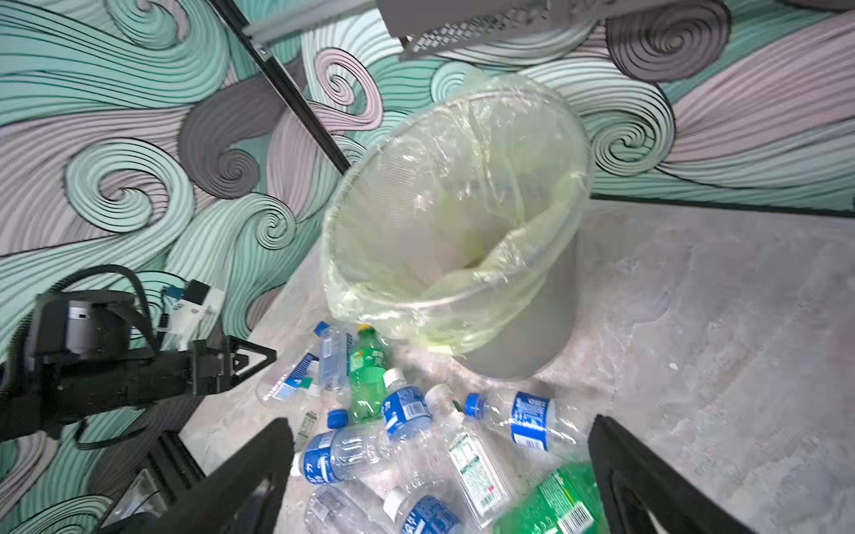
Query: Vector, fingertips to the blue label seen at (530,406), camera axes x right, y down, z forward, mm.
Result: [112, 114, 271]
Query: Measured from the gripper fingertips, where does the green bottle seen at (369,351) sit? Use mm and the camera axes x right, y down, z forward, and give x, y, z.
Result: [-113, 89, 408]
